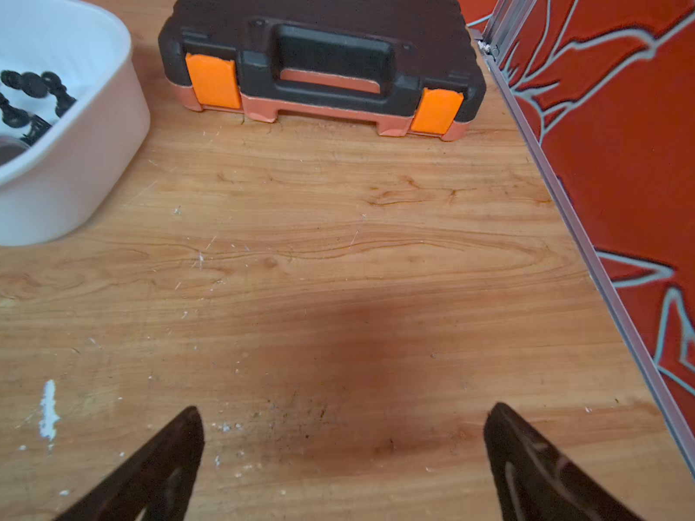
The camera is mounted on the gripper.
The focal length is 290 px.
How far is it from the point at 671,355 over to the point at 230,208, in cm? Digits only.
38.8
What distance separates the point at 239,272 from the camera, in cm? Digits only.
20.4
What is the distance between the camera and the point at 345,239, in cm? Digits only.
22.9
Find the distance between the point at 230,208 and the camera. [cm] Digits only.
22.5
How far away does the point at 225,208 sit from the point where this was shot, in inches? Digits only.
8.8
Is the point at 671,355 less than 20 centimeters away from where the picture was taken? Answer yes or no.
no
